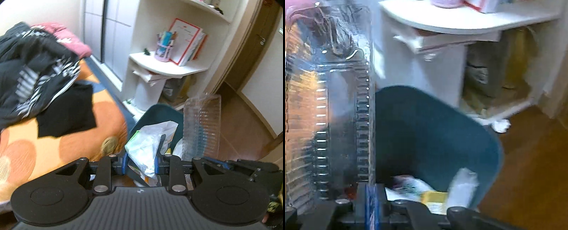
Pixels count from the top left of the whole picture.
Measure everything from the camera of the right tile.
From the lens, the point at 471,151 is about 16.1 inches away.
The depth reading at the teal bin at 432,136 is 18.0 inches.
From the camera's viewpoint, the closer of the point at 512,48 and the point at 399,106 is the point at 399,106.
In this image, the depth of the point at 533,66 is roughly 38.0 inches.
